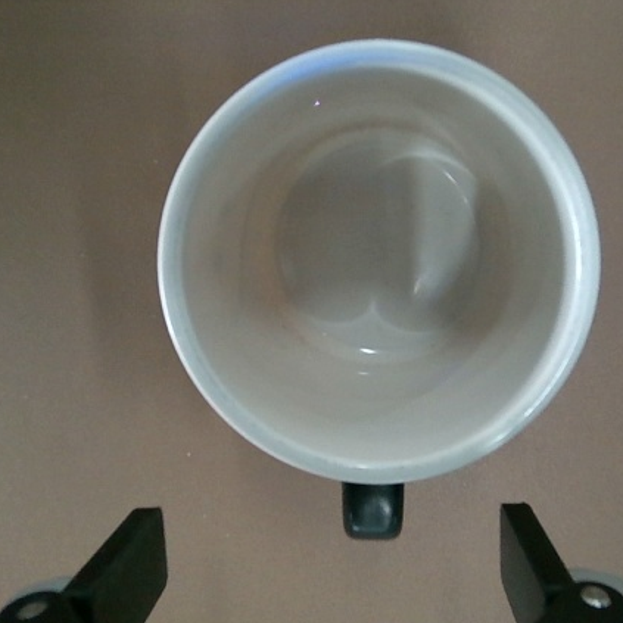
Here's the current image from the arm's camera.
[INFO] the mug at (379, 251)_width: 9.4 centimeters
[INFO] depth reading for the mug at (379, 251): 20.7 centimeters
